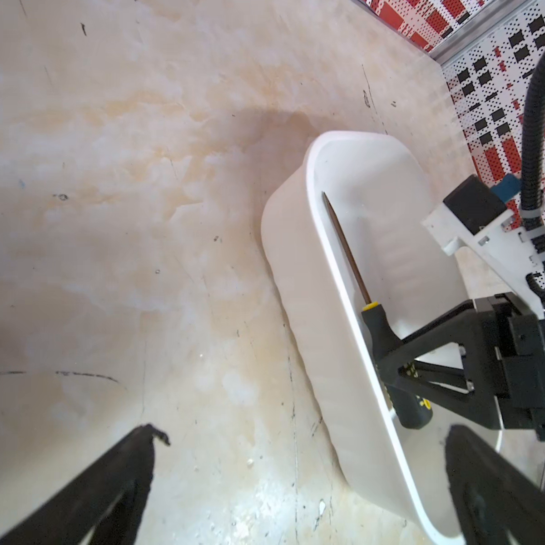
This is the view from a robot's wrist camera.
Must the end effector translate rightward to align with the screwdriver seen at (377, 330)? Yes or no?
Yes
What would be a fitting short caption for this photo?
Robot gripper reaching for a screwdriver
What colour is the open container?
White
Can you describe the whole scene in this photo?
A white container with rounded corners sits on a worn, cream-coloured surface, with a screwdriver inside it. A black robotic gripper reaches in from the right around the screwdriver's handle, and dark, blurry gripper fingers show at the bottom corners. Patterned red, black and white material is visible at the top right.
